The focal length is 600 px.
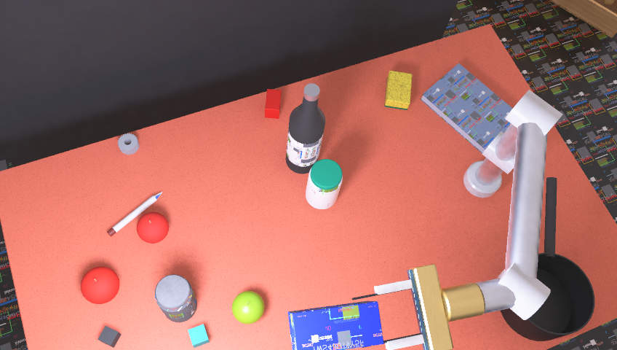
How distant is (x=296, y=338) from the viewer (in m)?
0.860

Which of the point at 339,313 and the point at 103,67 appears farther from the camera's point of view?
the point at 103,67

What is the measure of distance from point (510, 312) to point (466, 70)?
0.622 meters

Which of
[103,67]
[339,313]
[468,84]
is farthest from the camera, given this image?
[468,84]

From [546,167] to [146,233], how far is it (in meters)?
0.953

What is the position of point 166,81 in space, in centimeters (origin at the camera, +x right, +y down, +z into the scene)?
(-37.0, -24.3, 155.5)

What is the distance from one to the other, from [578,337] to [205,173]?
5.337 feet

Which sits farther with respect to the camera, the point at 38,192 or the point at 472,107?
the point at 472,107

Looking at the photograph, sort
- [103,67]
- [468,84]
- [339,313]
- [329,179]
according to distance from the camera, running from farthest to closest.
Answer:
[468,84] > [103,67] > [329,179] > [339,313]

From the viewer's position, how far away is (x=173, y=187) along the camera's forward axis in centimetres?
136.1

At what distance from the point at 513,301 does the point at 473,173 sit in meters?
0.514

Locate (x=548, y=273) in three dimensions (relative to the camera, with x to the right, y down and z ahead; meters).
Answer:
(0.539, 0.221, 1.340)

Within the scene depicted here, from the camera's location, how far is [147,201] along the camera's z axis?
132.8 cm

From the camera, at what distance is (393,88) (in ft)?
4.853

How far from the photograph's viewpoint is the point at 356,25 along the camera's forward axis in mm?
1671

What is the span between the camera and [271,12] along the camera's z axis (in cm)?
147.2

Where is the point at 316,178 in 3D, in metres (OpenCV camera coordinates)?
(0.016, 0.007, 1.260)

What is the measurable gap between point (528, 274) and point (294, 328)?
37.8cm

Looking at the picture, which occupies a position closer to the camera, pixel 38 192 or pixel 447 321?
pixel 447 321

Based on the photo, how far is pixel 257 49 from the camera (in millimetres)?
1587

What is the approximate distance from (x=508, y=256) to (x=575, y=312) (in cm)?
44.4

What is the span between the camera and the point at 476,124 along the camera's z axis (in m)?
1.467

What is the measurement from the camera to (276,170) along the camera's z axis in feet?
4.590
